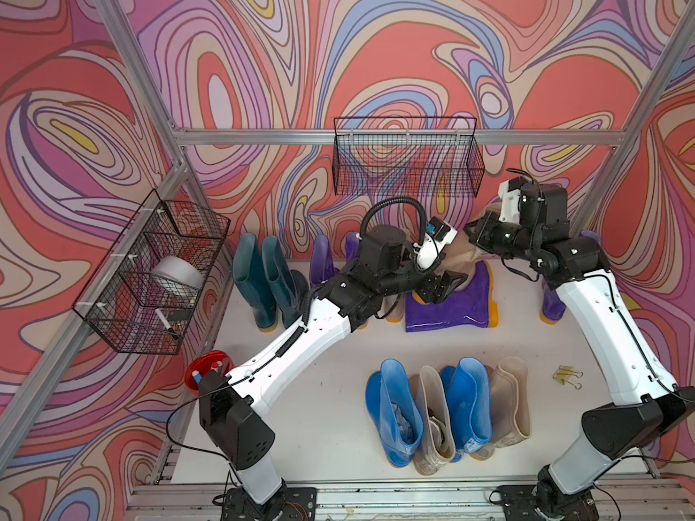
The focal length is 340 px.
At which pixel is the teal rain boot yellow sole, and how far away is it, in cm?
(252, 283), 83.4 cm
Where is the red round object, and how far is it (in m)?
(203, 363), 0.823 m
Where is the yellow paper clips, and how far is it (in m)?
(560, 376), 0.935 m
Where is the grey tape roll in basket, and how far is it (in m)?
(172, 272), 0.745 m
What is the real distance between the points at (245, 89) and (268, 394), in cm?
76.4
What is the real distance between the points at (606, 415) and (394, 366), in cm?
35.5
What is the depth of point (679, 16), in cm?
73.4
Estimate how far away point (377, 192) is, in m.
1.07
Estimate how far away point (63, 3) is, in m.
0.61
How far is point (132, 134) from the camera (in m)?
0.78
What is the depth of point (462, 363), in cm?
67.8
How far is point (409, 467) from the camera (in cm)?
79.6
